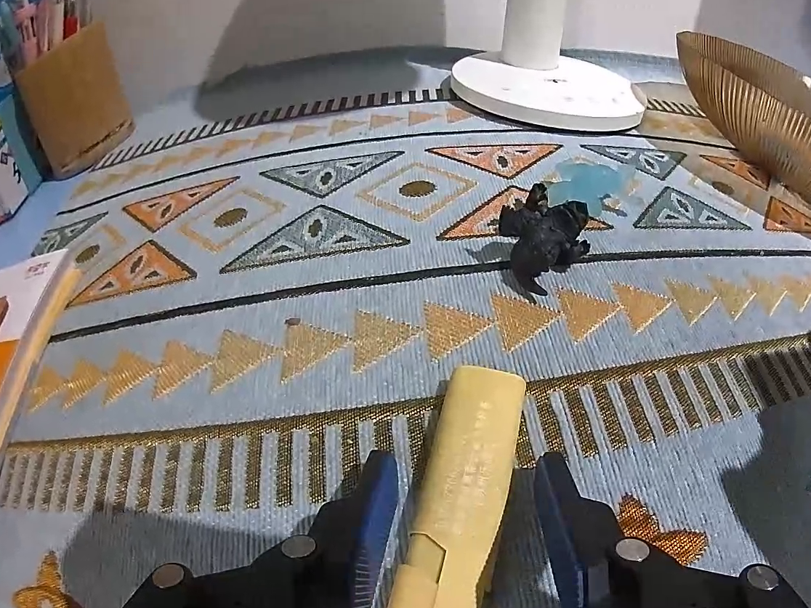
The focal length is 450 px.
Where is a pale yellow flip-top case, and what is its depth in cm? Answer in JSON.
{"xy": [464, 493], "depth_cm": 11.6}
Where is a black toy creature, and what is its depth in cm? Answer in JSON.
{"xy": [544, 239], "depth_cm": 17.5}
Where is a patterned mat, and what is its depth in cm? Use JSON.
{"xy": [293, 293], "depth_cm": 17.2}
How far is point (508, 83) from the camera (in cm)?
28.7
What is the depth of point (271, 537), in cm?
11.4
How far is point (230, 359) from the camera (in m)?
0.151
